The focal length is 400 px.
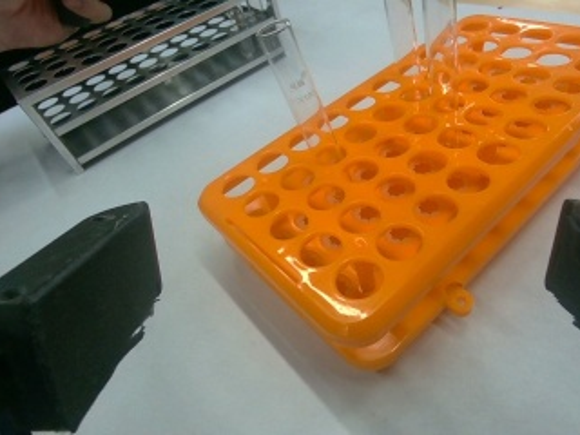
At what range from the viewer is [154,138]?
0.371 metres

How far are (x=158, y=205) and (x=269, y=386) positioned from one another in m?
0.170

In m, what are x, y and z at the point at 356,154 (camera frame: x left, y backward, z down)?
(-0.034, -0.198, -0.032)

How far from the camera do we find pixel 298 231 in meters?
0.178

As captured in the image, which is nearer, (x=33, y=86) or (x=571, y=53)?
(x=571, y=53)

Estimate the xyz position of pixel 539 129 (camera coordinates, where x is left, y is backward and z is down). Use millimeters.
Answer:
(-119, -177, -42)

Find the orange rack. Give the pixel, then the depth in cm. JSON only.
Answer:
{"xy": [430, 171], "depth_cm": 18.8}

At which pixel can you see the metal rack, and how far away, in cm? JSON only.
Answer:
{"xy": [122, 73], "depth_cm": 38.2}

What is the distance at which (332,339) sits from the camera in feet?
0.464

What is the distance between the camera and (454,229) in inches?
5.88

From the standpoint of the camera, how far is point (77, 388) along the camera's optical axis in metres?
0.068

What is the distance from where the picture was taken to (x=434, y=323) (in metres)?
0.177

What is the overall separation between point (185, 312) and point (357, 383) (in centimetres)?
10.3

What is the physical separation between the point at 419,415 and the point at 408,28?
20.2 centimetres

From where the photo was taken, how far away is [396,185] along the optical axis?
18.1 cm

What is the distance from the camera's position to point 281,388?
0.579 feet

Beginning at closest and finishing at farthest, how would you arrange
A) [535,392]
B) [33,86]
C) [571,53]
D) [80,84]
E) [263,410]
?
[535,392] → [263,410] → [571,53] → [33,86] → [80,84]

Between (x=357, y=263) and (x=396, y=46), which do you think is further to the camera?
(x=396, y=46)

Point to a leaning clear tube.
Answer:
[298, 86]

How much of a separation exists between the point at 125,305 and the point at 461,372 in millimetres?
139
